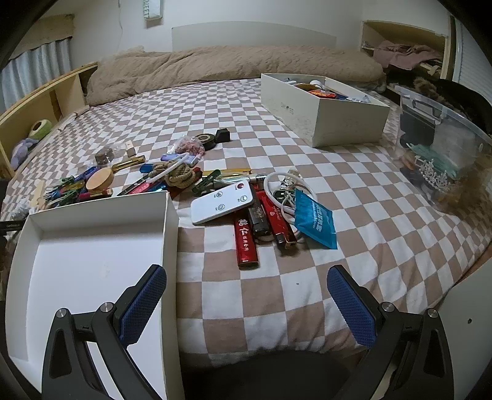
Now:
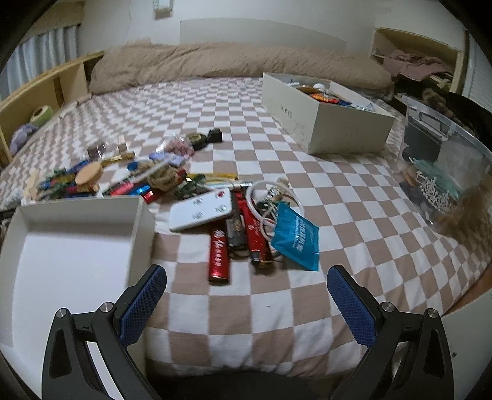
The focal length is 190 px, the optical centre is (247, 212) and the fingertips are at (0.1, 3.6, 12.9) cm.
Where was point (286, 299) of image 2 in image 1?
[313, 275]
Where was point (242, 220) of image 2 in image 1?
[262, 208]
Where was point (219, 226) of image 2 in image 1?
[241, 216]
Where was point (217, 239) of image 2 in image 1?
[242, 227]
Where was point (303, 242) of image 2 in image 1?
[321, 223]
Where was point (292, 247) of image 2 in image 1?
[313, 228]
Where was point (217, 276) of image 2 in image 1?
[247, 260]
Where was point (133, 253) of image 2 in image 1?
[164, 246]
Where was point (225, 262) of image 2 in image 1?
[252, 247]
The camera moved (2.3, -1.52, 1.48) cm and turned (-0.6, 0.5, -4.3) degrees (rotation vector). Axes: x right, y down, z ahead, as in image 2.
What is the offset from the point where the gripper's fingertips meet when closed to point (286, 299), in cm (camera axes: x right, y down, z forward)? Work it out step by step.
Same point in image 1: (313, 275)
Lens distortion: small
Corrected for the turn = (313, 275) rotated by (0.6, -0.5, 4.3) degrees = (306, 277)
Shift in y = 277 − 299 = -22 px
Pixels from centre = 277 − 212 = 65 px
Depth = (focal length × move down − pixels from centre × move ahead) / shift = (190 × (-1.52) − 65 × 1.48) / (-22) = (-288.8 − 96.2) / (-22) = -385 / (-22) = 17.5 cm
Right of the camera ≈ 3.9 cm
Down from the camera ≈ 8.8 cm
Offset = (right, down, depth) − fingertips = (3.9, 8.8, 17.5) − (0.1, 3.6, 12.9) = (3.8, 5.2, 4.6) cm
Between the fingers? no
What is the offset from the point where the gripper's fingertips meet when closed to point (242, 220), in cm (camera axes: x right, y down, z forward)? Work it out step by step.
Same point in image 1: (262, 208)
Lens distortion: small
Corrected for the turn = (262, 208) rotated by (0.6, -0.5, 4.3) degrees = (261, 207)
Shift in x = 261 − 242 = 19 px
Pixels from centre = 261 − 247 = 14 px
Depth = (focal length × move right − pixels from centre × move ahead) / shift = (190 × 2.3 − 14 × 1.48) / 19 = (437 − 20.72) / 19 = 416.28 / 19 = 21.9 cm
Right of the camera = (x − centre x) × depth / focal length = (242 − 247) × 21.9 / 190 = -0.6 cm
Down from the camera = (y − centre y) × depth / focal length = (220 − 212) × 21.9 / 190 = 0.9 cm
Offset = (right, down, depth) − fingertips = (-0.6, 0.9, 21.9) − (0.1, 3.6, 12.9) = (-0.7, -2.7, 9.0) cm
Between the fingers? no
